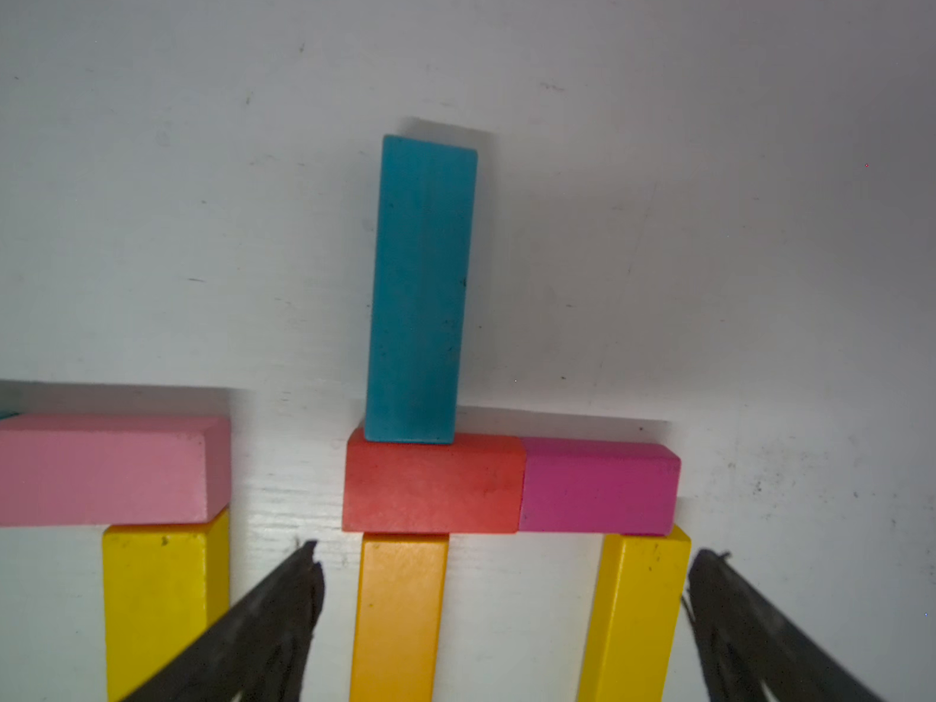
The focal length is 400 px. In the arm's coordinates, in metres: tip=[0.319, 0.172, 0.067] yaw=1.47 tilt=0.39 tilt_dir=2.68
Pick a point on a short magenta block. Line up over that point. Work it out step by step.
Short magenta block: at (597, 486)
Spot straight below the gripper: (474, 492)
Gap right in the picture ~ 0.045 m
Gap up in the picture ~ 0.000 m
Picture right, in the arm's axes = (cos(yaw), sin(yaw)) = (cos(1.47), sin(1.47)) = (0.101, 0.995)
Picture up, in the arm's axes = (-sin(yaw), cos(yaw)) = (-0.995, 0.101)
Move = gap right * picture right + gap up * picture up = 0.045 * (0.101, 0.995) + 0.000 * (-0.995, 0.101) = (0.005, 0.045) m
New position = tip + move = (0.319, 0.172) + (0.005, 0.045) = (0.324, 0.217) m
Length of the move = sqrt(0.005**2 + 0.045**2) = 0.045 m
Lined up to begin with (within 0.02 m)? 0.045 >= 0.02, so no
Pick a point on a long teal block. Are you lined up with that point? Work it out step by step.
Long teal block: at (419, 286)
Spot straight below the gripper: (474, 492)
Gap right in the picture ~ -0.018 m
Gap up in the picture ~ 0.066 m
Picture right, in the arm's axes = (cos(yaw), sin(yaw)) = (cos(1.47), sin(1.47)) = (0.101, 0.995)
Picture up, in the arm's axes = (-sin(yaw), cos(yaw)) = (-0.995, 0.101)
Move = gap right * picture right + gap up * picture up = -0.018 * (0.101, 0.995) + 0.066 * (-0.995, 0.101) = (-0.067, -0.011) m
New position = tip + move = (0.319, 0.172) + (-0.067, -0.011) = (0.252, 0.161) m
Length of the move = sqrt((-0.067)**2 + (-0.011)**2) = 0.068 m
Lined up (within 0.02 m)? 0.068 >= 0.02, so no
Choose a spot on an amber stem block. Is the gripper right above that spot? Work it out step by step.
Amber stem block: at (397, 612)
Spot straight below the gripper: (474, 492)
Gap right in the picture ~ -0.026 m
Gap up in the picture ~ -0.039 m
Picture right, in the arm's axes = (cos(yaw), sin(yaw)) = (cos(1.47), sin(1.47)) = (0.101, 0.995)
Picture up, in the arm's axes = (-sin(yaw), cos(yaw)) = (-0.995, 0.101)
Move = gap right * picture right + gap up * picture up = -0.026 * (0.101, 0.995) + (-0.039) * (-0.995, 0.101) = (0.036, -0.030) m
New position = tip + move = (0.319, 0.172) + (0.036, -0.030) = (0.355, 0.142) m
Length of the move = sqrt(0.036**2 + (-0.030)**2) = 0.047 m
Lined up (within 0.02 m)? 0.047 >= 0.02, so no
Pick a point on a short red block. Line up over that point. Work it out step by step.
Short red block: at (417, 476)
Spot straight below the gripper: (474, 492)
Gap right in the picture ~ -0.019 m
Gap up in the picture ~ 0.007 m
Picture right, in the arm's axes = (cos(yaw), sin(yaw)) = (cos(1.47), sin(1.47)) = (0.101, 0.995)
Picture up, in the arm's axes = (-sin(yaw), cos(yaw)) = (-0.995, 0.101)
Move = gap right * picture right + gap up * picture up = -0.019 * (0.101, 0.995) + 0.007 * (-0.995, 0.101) = (-0.009, -0.018) m
New position = tip + move = (0.319, 0.172) + (-0.009, -0.018) = (0.310, 0.154) m
Length of the move = sqrt((-0.009)**2 + (-0.018)**2) = 0.02012 m
Lined up to begin with (within 0.02 m)? 0.02012 >= 0.02, so no
